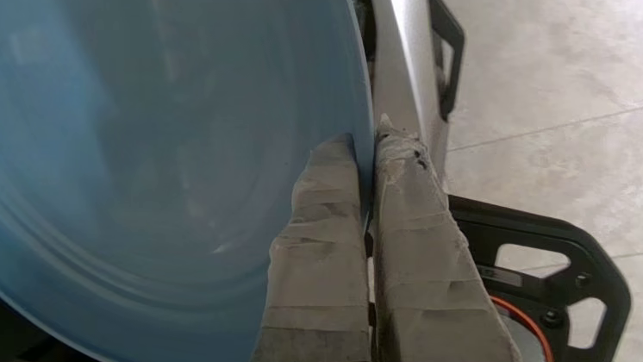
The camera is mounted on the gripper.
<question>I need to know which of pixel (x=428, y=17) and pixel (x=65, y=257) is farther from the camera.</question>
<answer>Pixel (x=428, y=17) is further.</answer>
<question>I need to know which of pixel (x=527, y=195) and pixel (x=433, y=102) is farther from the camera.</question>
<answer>Pixel (x=527, y=195) is further.</answer>
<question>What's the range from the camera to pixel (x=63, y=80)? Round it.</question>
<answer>It's about 21 centimetres away.</answer>
